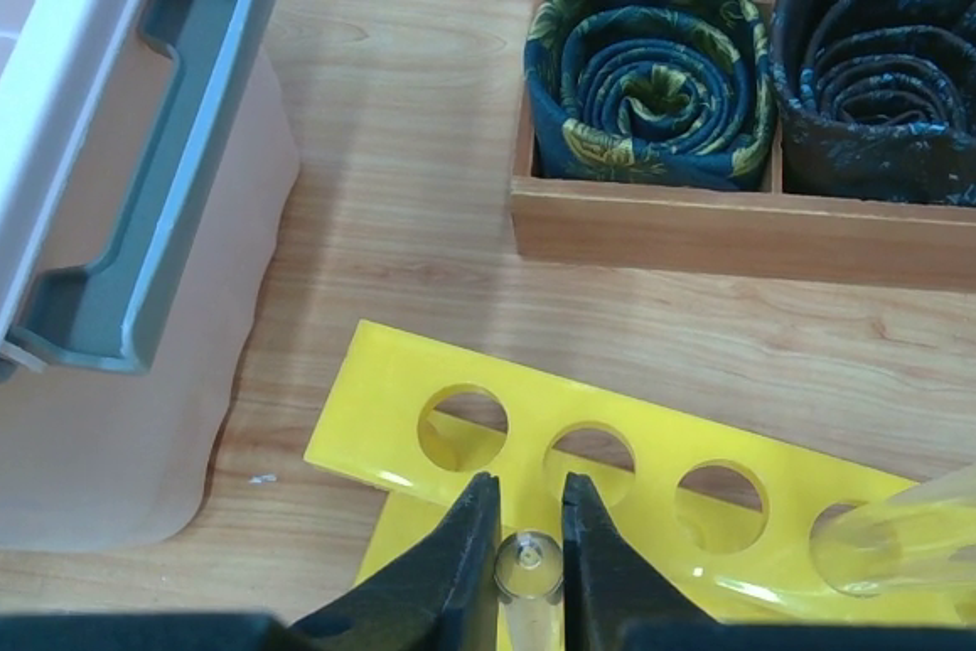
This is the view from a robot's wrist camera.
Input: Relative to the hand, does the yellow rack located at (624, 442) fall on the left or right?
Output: right
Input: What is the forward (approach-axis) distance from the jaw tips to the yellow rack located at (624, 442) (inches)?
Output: 0.9
